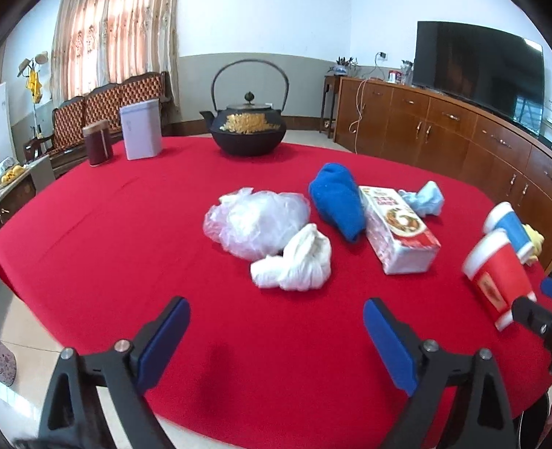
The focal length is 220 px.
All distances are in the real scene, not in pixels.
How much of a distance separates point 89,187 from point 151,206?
0.209m

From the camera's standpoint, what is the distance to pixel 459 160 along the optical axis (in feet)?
3.085

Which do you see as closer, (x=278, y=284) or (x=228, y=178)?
(x=278, y=284)

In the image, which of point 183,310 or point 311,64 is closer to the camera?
point 183,310

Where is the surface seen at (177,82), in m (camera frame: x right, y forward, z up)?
(-1.079, 1.918, 1.584)

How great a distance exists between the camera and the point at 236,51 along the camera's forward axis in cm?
189.1

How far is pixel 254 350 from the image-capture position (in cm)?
12.4

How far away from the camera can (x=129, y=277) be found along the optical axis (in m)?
0.161

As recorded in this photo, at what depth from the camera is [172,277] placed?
6.59 inches

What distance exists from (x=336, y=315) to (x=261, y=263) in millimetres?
67

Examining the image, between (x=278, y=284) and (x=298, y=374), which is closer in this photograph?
(x=298, y=374)

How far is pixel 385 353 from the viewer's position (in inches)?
3.08

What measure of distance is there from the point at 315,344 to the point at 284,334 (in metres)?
0.022

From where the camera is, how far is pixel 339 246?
0.687 feet

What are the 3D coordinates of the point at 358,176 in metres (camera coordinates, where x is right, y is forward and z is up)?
(0.145, 0.365, 0.086)

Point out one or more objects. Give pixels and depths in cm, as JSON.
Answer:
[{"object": "white tissue wad", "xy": [294, 262], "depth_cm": 15.0}, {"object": "printed carton", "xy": [398, 233], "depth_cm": 18.1}, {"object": "brown jar", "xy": [98, 143], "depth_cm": 37.8}, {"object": "blue cloth", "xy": [338, 200], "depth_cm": 21.7}, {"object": "black iron teapot", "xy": [248, 130], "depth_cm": 35.7}, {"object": "light blue mask", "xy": [425, 198], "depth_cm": 24.7}]

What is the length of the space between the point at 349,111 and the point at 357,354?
2223mm

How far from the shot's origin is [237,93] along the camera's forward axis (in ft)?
7.240
